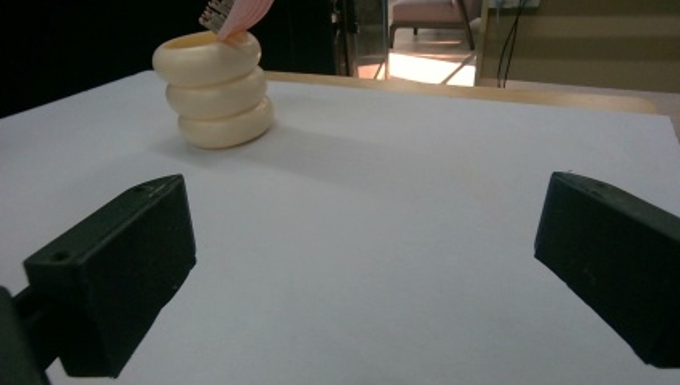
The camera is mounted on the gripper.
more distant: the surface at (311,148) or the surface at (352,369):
The surface at (311,148)
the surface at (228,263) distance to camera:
22.2 cm
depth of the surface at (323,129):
37.4 cm
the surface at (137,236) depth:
6.9 cm
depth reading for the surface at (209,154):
35.3 cm
